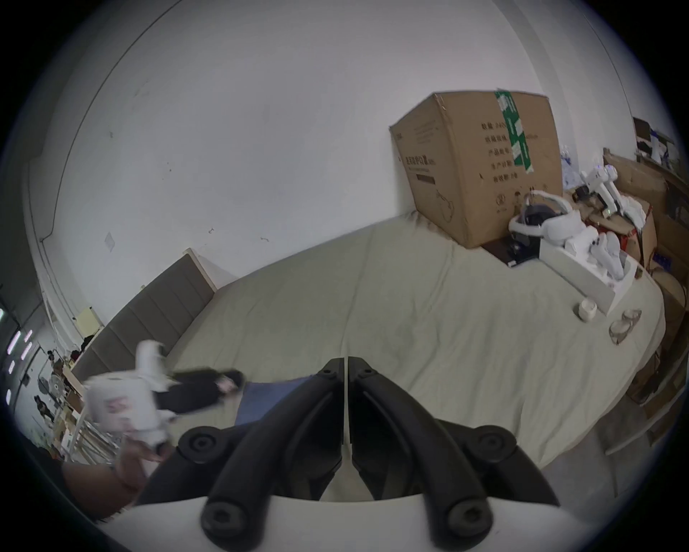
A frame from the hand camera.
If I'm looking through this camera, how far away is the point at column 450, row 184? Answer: 56.0 cm
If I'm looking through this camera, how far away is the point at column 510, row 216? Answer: 52.2 cm
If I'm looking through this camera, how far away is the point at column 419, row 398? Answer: 29.3 cm
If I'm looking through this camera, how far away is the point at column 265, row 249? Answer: 124.2 cm
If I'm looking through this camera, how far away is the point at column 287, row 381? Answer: 42.2 cm
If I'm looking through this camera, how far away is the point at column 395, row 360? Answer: 38.0 cm
